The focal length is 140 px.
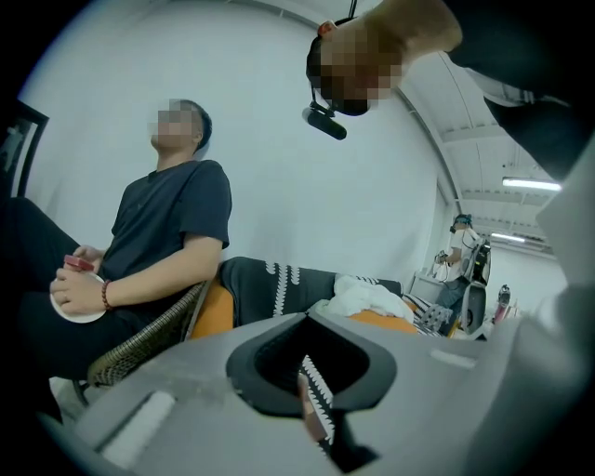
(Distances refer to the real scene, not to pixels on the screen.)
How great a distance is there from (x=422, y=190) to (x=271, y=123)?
1.710 meters

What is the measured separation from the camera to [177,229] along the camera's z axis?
0.892 ft

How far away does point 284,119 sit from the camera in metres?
0.595

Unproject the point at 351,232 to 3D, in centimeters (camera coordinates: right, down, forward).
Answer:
(30.8, -6.0, 86.9)

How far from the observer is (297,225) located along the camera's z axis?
2.309ft

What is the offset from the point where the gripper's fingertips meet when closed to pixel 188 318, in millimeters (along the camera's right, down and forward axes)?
(-311, 147, 174)

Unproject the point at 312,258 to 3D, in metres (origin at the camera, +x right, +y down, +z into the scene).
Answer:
(0.052, 0.091, 0.767)

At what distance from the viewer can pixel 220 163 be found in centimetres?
51.5

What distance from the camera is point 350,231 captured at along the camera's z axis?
860mm

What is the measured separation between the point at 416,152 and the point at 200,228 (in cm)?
205.0

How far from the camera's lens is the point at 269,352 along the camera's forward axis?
6.5cm

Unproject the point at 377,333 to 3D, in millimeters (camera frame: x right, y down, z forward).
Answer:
(44, 54, 69)

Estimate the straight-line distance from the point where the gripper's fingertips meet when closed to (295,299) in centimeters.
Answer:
58.6

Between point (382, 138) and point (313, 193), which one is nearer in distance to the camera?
point (313, 193)

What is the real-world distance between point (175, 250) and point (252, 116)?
0.683 metres

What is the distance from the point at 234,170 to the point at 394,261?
4.549ft

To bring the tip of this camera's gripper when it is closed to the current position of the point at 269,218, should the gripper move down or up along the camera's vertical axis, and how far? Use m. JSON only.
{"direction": "up", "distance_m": 0.167}

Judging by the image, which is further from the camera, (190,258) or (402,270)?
(402,270)

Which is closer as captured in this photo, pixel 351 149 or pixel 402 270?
pixel 351 149

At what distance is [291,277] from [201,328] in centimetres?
44.4

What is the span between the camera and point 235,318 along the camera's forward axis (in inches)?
19.18

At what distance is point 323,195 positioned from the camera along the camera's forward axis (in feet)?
2.452

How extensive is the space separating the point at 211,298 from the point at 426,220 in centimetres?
216.6

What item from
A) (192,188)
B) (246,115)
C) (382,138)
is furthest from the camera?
(382,138)

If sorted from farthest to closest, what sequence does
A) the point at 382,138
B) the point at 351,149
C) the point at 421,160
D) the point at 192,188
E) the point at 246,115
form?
the point at 421,160
the point at 382,138
the point at 351,149
the point at 246,115
the point at 192,188

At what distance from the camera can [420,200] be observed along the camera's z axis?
1301 mm

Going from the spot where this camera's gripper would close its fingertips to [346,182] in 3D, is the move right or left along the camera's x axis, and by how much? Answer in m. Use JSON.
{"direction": "right", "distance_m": 0.252}
